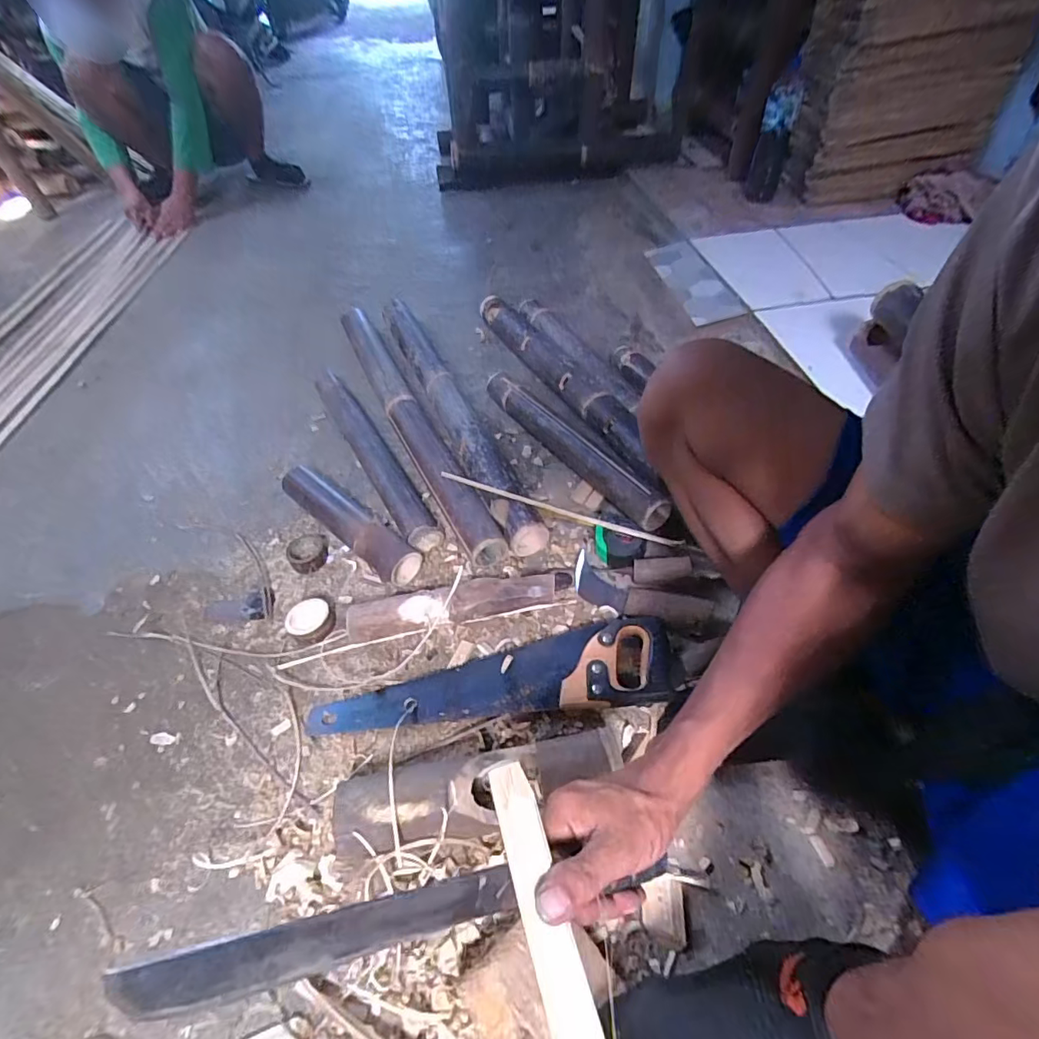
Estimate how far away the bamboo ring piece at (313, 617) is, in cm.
72.6
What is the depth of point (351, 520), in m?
0.786
